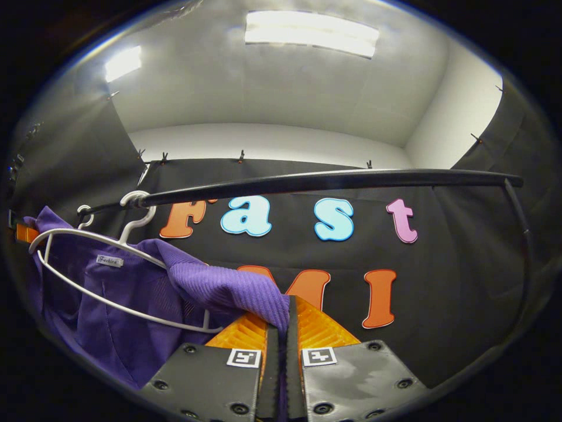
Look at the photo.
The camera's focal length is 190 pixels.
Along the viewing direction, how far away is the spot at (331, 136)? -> Roughly 1951 mm from the viewpoint.
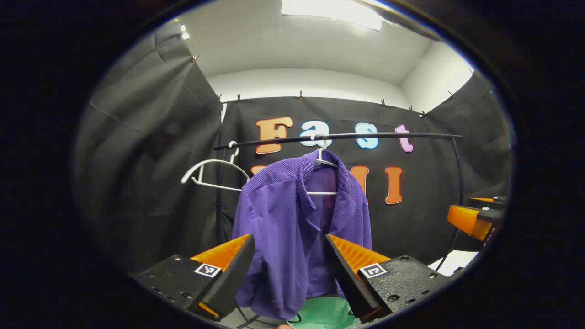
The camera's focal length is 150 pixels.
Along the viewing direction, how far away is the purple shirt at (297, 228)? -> Roughly 294 mm from the viewpoint.
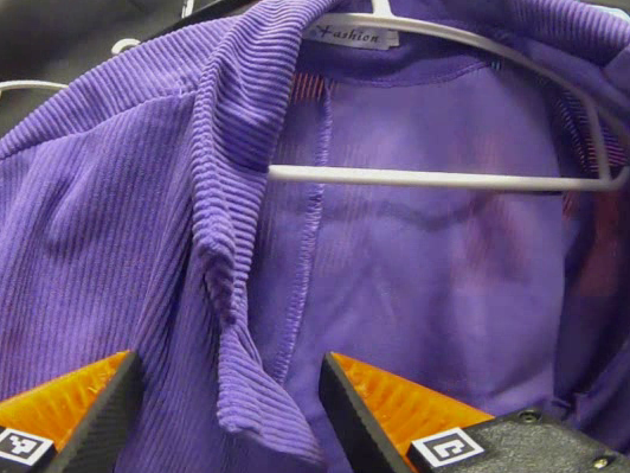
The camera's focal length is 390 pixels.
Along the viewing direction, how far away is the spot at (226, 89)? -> Roughly 134 mm from the viewpoint.
